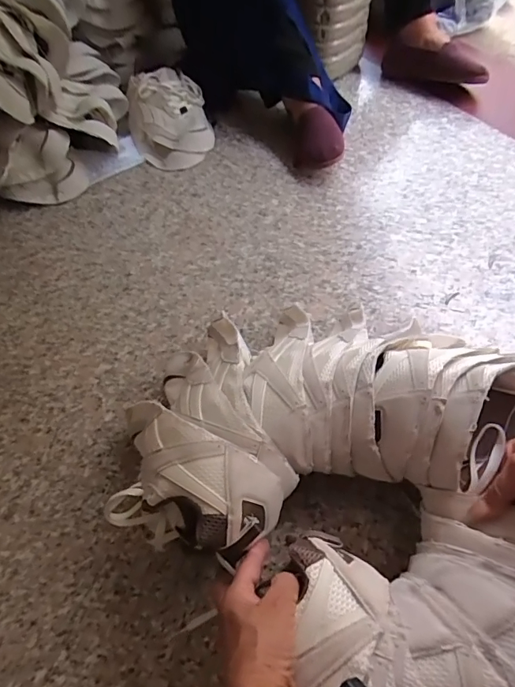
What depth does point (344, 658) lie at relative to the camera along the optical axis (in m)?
0.316

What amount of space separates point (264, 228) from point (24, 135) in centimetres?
46.7

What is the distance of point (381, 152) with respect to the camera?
2.877 feet

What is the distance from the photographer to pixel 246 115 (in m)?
0.966

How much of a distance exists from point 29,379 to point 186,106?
0.603 m

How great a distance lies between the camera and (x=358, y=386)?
1.481 ft

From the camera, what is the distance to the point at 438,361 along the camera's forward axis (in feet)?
1.445

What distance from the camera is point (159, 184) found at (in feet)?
2.831

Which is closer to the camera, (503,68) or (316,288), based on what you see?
(316,288)

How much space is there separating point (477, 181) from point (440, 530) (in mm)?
664

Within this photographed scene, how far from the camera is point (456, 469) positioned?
40.3 cm

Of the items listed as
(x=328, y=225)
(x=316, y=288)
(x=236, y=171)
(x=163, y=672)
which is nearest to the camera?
(x=163, y=672)

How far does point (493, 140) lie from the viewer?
88.4 centimetres

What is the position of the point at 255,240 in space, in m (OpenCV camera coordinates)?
(-0.004, -0.176, 0.762)

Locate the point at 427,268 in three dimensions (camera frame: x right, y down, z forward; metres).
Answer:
(0.266, -0.117, 0.701)

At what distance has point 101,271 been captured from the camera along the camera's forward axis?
74.9 centimetres

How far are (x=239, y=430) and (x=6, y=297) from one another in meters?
0.521

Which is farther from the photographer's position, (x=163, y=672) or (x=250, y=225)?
(x=250, y=225)

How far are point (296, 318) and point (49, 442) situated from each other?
364 millimetres

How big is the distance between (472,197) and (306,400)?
56.7 cm

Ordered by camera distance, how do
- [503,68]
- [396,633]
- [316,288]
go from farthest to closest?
[503,68]
[316,288]
[396,633]

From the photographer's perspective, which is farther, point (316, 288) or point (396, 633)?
point (316, 288)

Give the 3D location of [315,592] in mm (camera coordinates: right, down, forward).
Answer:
(45, 193, 346)
